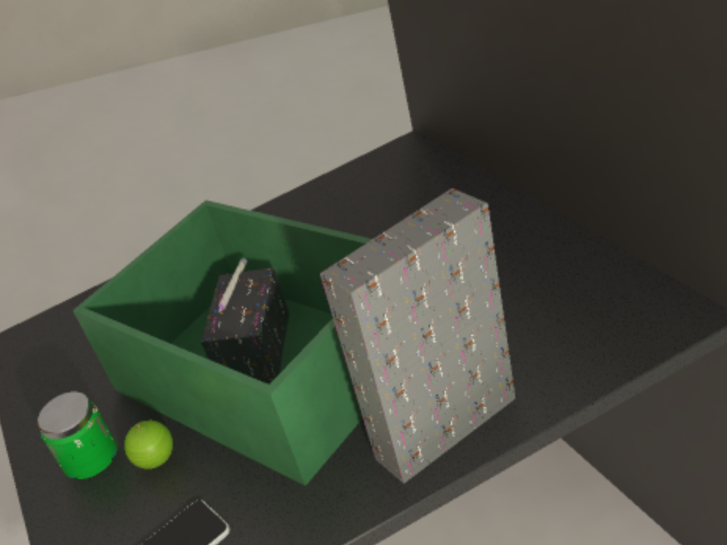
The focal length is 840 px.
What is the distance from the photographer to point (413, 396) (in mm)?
1003

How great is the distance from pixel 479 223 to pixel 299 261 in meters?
0.419

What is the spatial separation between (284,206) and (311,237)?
40.2cm

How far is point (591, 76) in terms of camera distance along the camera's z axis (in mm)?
1210

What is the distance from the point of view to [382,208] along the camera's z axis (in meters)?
1.561

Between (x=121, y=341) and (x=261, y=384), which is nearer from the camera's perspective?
(x=261, y=384)

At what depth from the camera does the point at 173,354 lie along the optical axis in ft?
3.543

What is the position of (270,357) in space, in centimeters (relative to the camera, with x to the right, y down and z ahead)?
(-13.5, 12.4, 122.3)

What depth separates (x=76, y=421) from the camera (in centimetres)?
111.4

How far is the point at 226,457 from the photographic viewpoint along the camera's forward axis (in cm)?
114.7

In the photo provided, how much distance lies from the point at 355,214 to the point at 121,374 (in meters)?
0.541

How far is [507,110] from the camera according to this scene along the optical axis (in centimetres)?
143.1

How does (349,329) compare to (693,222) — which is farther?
(693,222)

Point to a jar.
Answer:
[77,435]

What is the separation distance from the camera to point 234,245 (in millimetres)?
1390

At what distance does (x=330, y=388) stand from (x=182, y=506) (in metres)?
0.255

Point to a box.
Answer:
(424, 332)

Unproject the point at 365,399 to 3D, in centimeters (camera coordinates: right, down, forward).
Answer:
(0.1, 15.1, 100.9)
